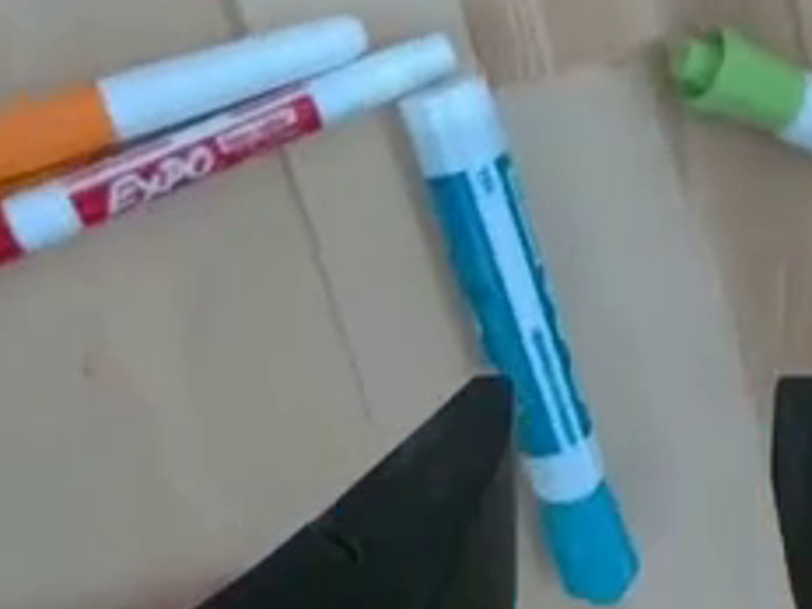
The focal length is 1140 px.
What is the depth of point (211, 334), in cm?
22.9
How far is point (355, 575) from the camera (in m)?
0.067
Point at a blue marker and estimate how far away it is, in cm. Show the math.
Pixel: (516, 334)
Edge pixels: (441, 87), (604, 604)
Apparent size = sqrt((604 - 441)^2 + (604 - 87)^2) = 542 px
Real size: about 12.0 cm
Distance from the camera = focal length * real size / apparent size = 1140 * 12.0 / 542 = 25.2 cm
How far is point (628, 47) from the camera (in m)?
0.252
